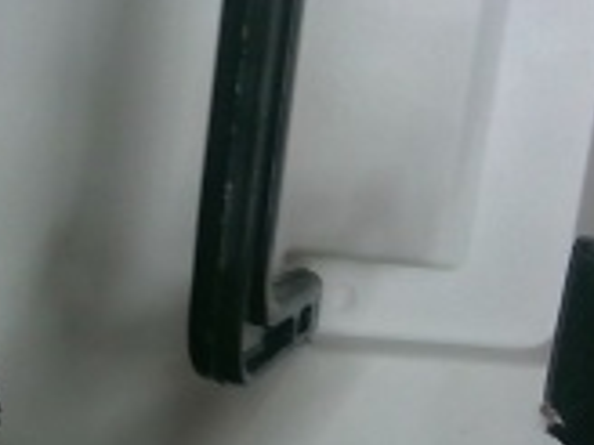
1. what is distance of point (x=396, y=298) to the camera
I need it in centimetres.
Close to 14.3 centimetres.
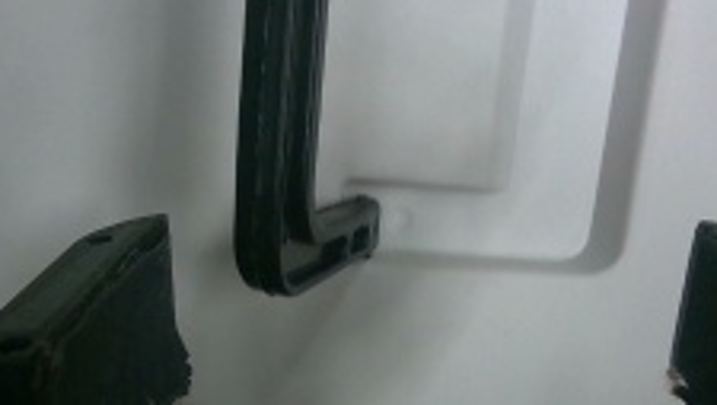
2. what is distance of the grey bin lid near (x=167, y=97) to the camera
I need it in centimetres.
Close to 12.6 centimetres.
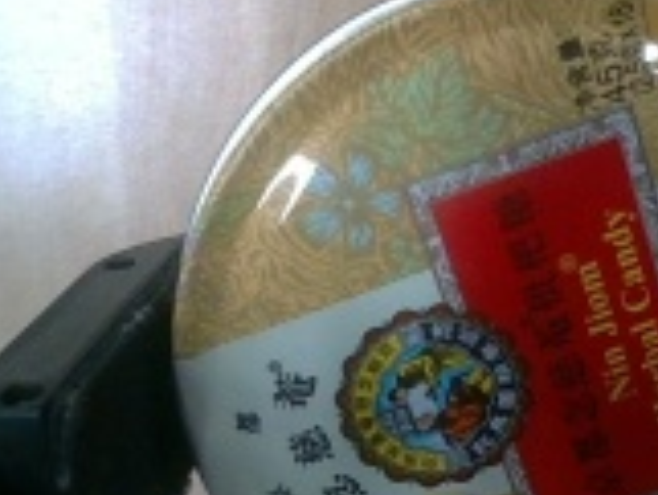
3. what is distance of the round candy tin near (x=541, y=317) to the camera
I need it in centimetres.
Close to 7.8 centimetres.
